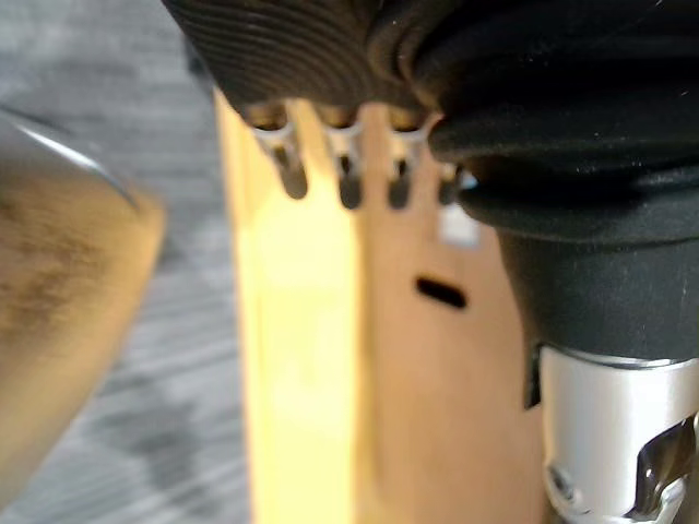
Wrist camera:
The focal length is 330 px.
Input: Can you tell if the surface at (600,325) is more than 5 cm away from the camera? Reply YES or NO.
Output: YES.
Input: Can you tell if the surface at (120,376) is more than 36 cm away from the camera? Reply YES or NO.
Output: YES.
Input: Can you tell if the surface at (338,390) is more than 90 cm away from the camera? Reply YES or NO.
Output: NO.
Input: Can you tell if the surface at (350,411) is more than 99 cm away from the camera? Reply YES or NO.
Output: NO.
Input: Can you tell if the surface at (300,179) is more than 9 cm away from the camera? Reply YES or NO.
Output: YES.
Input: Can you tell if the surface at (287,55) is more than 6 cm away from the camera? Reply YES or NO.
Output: YES.
